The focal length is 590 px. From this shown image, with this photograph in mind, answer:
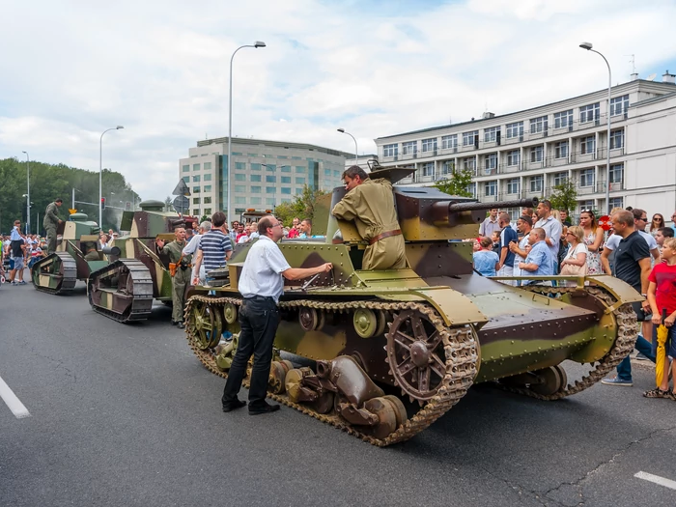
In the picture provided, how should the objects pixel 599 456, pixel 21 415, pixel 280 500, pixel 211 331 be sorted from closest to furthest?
pixel 280 500 → pixel 599 456 → pixel 21 415 → pixel 211 331

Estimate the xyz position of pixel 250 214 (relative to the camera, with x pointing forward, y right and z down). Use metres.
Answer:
(15.68, -2.31, -1.02)

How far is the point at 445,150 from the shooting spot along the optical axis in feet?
215

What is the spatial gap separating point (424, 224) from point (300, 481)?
3222 mm

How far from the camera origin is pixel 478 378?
527cm

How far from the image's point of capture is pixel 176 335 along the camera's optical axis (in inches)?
418

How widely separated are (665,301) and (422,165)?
63159mm

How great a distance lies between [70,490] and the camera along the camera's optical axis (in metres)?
4.25

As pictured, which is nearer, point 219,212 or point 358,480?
point 358,480

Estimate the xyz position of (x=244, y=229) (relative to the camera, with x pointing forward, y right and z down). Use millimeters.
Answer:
(15730, -2474, -640)

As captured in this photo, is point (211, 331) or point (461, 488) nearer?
point (461, 488)

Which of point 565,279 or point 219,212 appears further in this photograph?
point 219,212

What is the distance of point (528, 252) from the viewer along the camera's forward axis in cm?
927

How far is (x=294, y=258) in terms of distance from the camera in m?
7.09

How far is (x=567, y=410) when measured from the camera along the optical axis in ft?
20.3

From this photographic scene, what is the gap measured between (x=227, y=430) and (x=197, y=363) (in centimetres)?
297

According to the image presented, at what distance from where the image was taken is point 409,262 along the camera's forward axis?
21.9ft

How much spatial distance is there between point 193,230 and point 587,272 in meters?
8.55

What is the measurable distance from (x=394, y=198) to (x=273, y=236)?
1.49m

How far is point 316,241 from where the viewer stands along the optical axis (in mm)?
7353

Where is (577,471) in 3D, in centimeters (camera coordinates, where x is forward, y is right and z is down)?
(464, 186, 170)

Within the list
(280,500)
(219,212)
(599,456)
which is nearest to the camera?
(280,500)

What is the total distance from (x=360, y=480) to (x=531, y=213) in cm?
714
